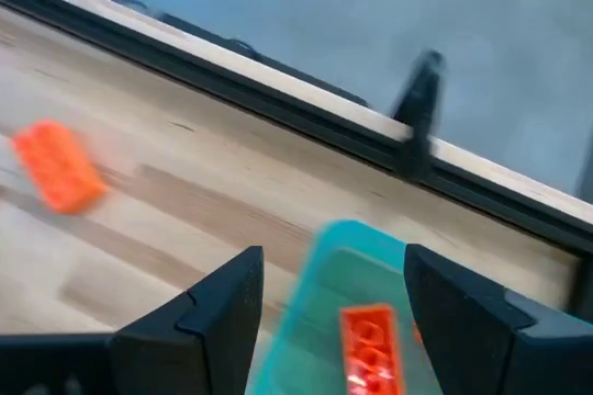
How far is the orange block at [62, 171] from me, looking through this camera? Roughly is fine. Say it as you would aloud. Two hundred fifty-one millimetres
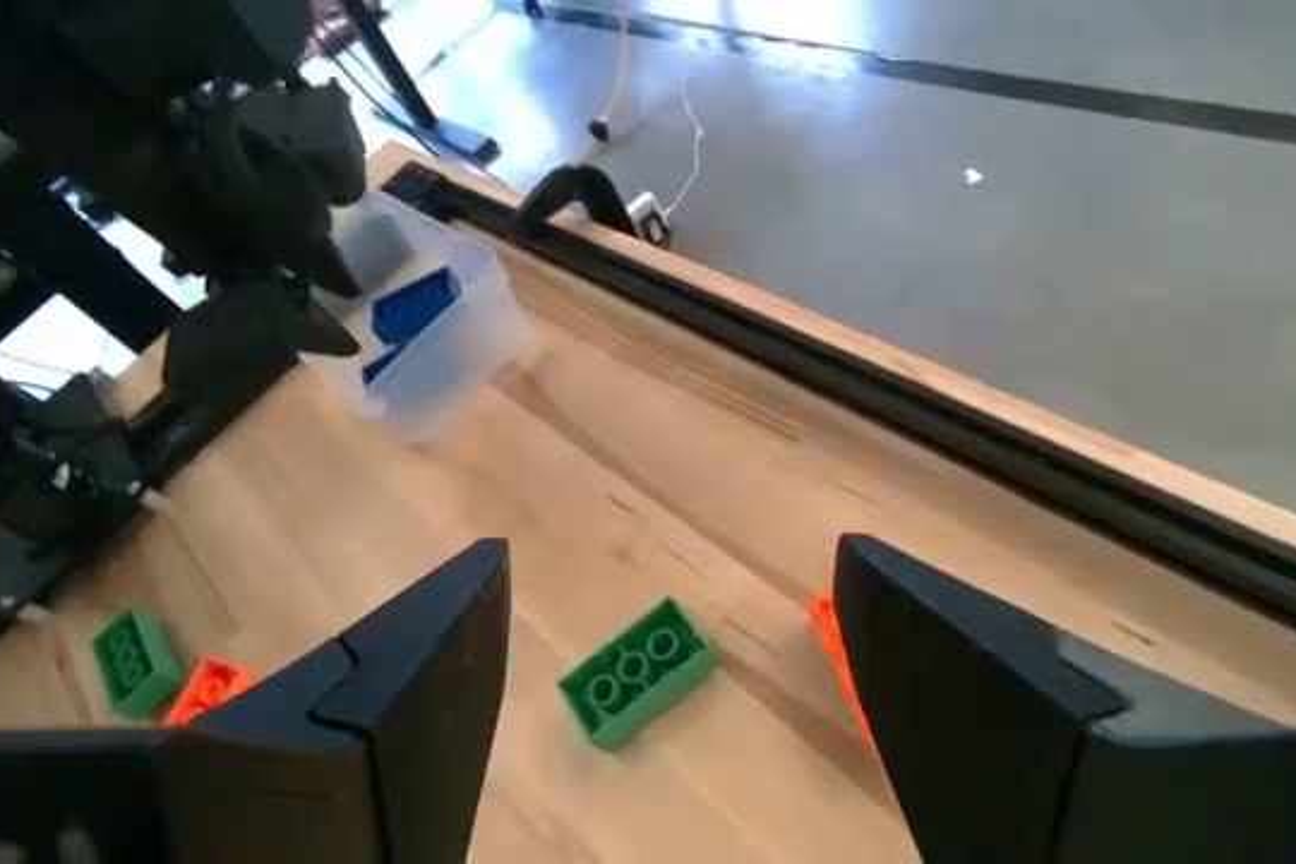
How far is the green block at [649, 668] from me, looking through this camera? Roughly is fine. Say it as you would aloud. Three hundred thirty-five millimetres
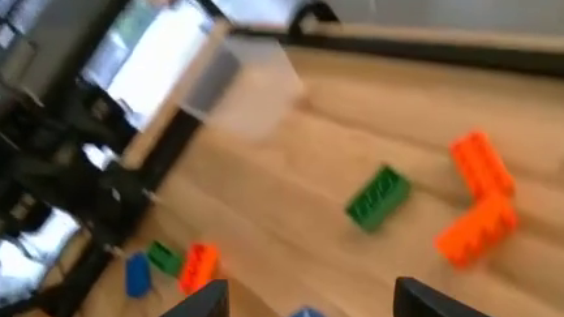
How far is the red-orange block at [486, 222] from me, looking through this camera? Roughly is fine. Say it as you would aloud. Three hundred twenty-five millimetres
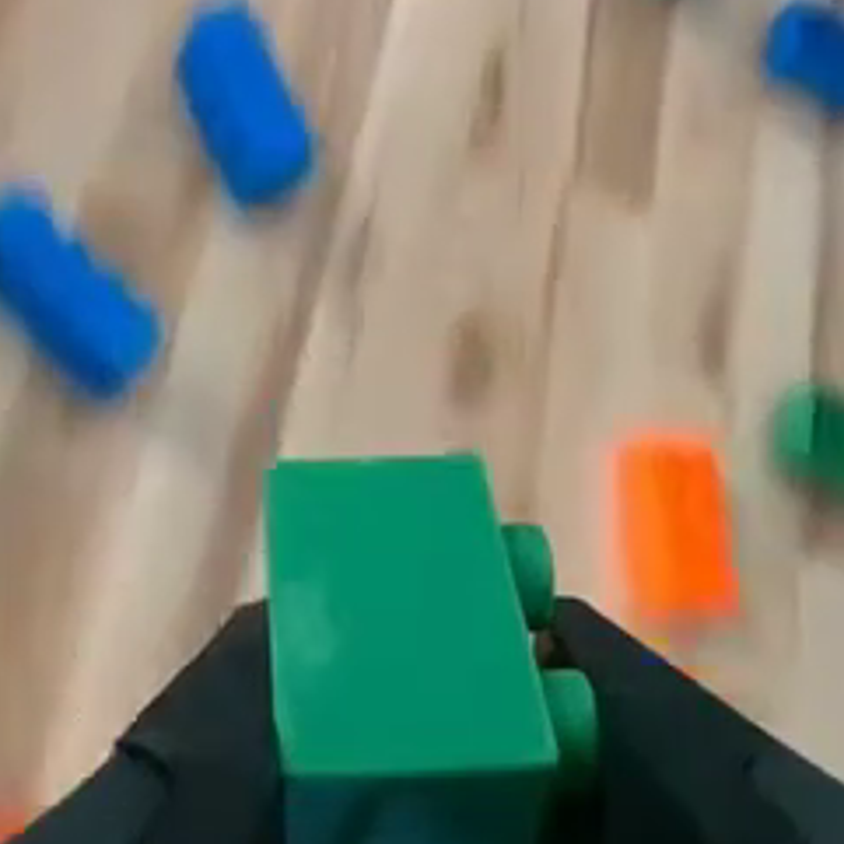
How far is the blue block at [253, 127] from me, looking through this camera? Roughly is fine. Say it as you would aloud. Three hundred eighty-six millimetres
